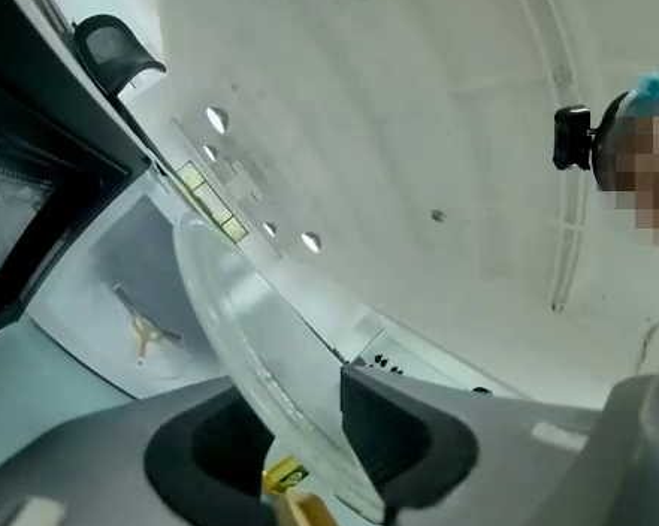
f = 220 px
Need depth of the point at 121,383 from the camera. The point at 121,383 sits about 0.20 metres away.
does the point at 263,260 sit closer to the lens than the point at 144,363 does no
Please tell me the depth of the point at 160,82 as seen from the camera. I'd estimate 2.97 metres.
